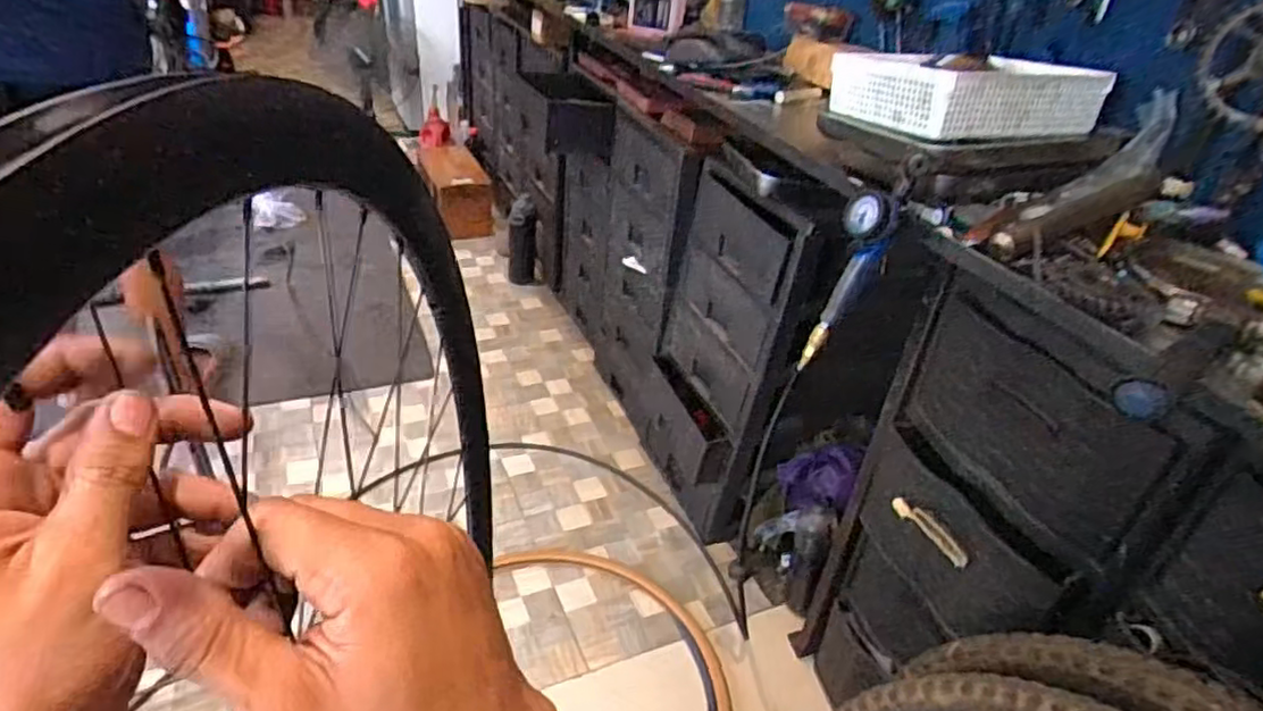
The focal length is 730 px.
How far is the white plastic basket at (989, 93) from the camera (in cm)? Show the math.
Opposite edges: (828, 95), (1104, 102)
Actual span ≈ 41.2 cm
Span in pixels = √((1104 - 828)² + (102 - 95)²) = 276 px
Distance = focal length · actual span / span in pixels = 730 · 41.2 / 276 = 109.0 cm
